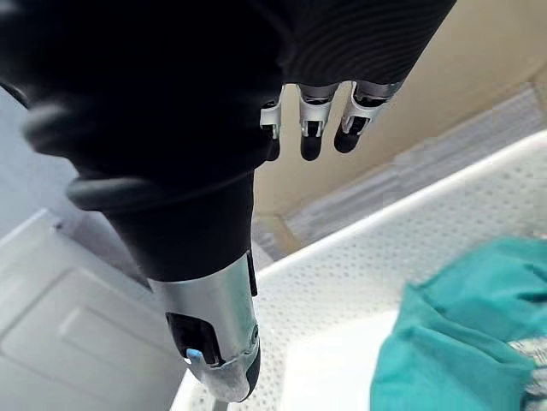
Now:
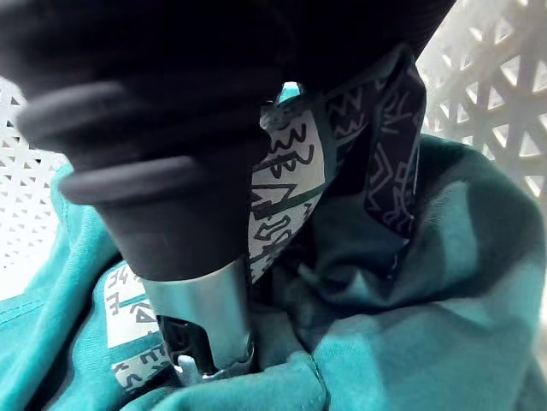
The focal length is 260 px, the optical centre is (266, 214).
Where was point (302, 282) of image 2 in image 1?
out of view
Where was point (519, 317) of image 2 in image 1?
out of view
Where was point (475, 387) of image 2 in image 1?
out of view
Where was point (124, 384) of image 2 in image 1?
out of view
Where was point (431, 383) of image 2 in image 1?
out of view
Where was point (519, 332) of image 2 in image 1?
out of view
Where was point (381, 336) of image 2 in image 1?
out of view
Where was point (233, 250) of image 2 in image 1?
on the gripper
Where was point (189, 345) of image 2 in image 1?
on the gripper
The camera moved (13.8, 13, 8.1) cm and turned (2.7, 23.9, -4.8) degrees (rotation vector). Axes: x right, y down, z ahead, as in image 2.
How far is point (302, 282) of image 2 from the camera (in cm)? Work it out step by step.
Same point in image 1: out of view, so can't triangulate
Depth by eye ≈ 9.6 cm
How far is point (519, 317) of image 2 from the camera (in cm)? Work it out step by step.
Same point in image 1: out of view, so can't triangulate
Depth by eye ≈ 7.1 cm
